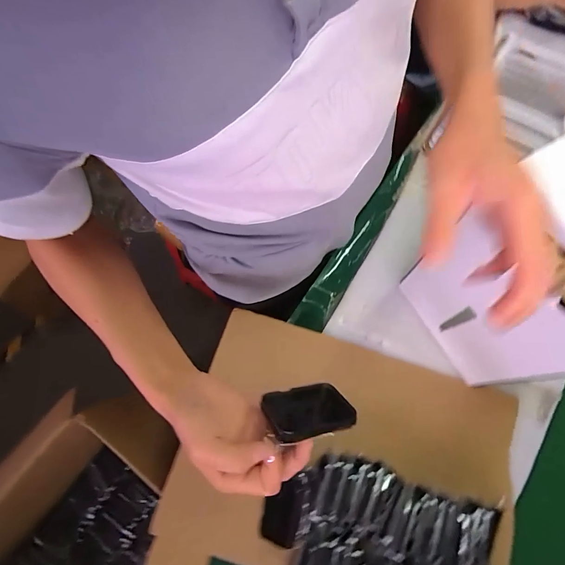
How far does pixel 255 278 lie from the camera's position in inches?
18.95

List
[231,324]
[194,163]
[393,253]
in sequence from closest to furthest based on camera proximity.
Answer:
[194,163] → [231,324] → [393,253]

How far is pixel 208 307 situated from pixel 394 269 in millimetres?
989

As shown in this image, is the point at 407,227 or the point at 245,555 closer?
the point at 245,555

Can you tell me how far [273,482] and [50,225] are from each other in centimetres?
29.2

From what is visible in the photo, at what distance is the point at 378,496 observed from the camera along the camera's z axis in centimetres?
47.6

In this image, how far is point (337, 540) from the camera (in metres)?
0.45

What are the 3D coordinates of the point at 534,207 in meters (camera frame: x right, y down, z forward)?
(0.174, -0.052, 0.237)

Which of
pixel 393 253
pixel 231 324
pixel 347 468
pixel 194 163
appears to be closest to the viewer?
pixel 194 163

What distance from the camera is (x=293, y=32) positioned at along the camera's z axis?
0.18 meters

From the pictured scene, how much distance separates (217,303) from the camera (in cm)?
149.5

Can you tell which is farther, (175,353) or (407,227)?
(407,227)

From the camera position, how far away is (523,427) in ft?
1.84

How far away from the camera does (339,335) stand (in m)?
0.61

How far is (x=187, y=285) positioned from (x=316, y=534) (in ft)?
3.71

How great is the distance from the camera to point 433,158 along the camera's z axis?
268mm

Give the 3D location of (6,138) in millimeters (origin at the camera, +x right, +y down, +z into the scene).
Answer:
(-163, -85, 203)

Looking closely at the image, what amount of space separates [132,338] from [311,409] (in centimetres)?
19.1

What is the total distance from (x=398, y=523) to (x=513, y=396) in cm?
29.1

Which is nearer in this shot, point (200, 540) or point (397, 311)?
point (200, 540)

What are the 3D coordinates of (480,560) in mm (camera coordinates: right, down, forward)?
(261, 367, 454)

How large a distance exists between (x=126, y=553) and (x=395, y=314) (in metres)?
0.76

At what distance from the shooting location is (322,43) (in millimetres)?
202
